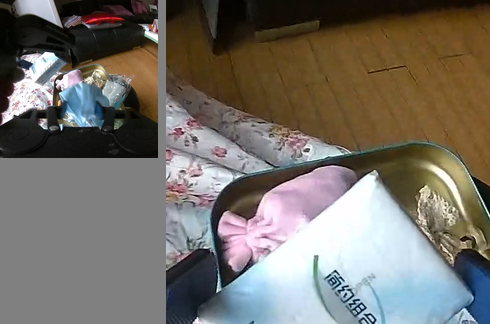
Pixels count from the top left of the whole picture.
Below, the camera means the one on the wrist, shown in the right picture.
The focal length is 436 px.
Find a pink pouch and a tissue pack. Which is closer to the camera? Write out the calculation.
Pink pouch: pixel (276, 212), depth: about 28.0 cm
Tissue pack: pixel (334, 293), depth: about 11.0 cm
Comparison: 11.0 < 28.0
Answer: tissue pack
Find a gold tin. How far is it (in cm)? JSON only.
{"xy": [442, 162], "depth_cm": 34.0}
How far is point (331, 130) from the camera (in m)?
0.823
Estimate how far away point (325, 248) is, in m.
0.117
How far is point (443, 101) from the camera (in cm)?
88.4
